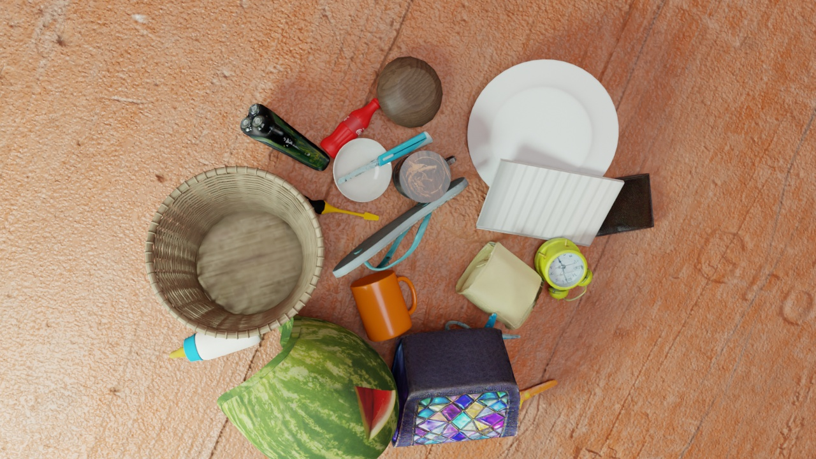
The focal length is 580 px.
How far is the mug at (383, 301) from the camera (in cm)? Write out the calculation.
Opposite edges: (375, 272), (398, 336)
Physical size parallel to the image plane ≈ 11.4 cm
Apparent size = √((398 − 375)² + (336 − 272)²) = 68 px
Distance from the camera = focal length × physical size / apparent size = 580 × 11.4 / 68 = 97.2 cm
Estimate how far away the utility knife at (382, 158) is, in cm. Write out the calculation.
Opposite edges: (336, 182), (430, 135)
Physical size parallel to the image plane ≈ 17.2 cm
Apparent size = √((430 − 336)² + (182 − 135)²) = 105 px
Distance from the camera = focal length × physical size / apparent size = 580 × 17.2 / 105 = 95.0 cm
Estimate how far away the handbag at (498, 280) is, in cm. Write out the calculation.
Opposite edges: (470, 262), (534, 307)
Physical size parallel to the image plane ≈ 13.3 cm
Apparent size = √((534 − 470)² + (307 − 262)²) = 78 px
Distance from the camera = focal length × physical size / apparent size = 580 × 13.3 / 78 = 98.9 cm
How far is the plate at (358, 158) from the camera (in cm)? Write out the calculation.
Opposite edges: (362, 138), (362, 202)
Physical size parallel to the image plane ≈ 10.6 cm
Apparent size = 202 − 138 = 64 px
Distance from the camera = focal length × physical size / apparent size = 580 × 10.6 / 64 = 96.1 cm
